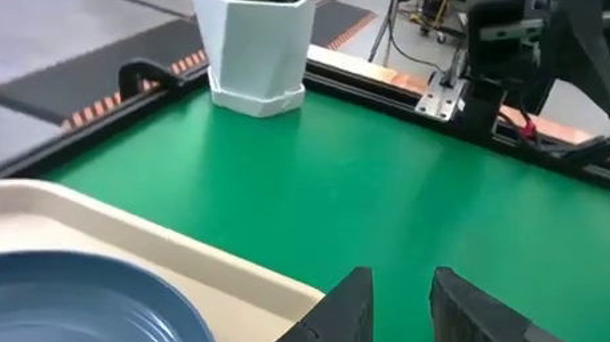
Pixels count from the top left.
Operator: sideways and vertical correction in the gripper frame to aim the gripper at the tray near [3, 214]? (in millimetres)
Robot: To line the gripper up with the tray near [3, 214] in its own frame, it should move 308 millimetres to the left and 68 millimetres down.
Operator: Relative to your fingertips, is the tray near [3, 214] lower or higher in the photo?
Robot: In the photo, the tray near [3, 214] appears higher than the fingertips.
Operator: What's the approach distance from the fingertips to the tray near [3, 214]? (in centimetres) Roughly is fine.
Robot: Counting only the direction the gripper points, the tray near [3, 214] is ahead of the jaw tips by 23 centimetres.
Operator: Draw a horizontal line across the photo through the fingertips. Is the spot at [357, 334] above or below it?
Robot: The spot at [357, 334] appears below the fingertips in the photo.
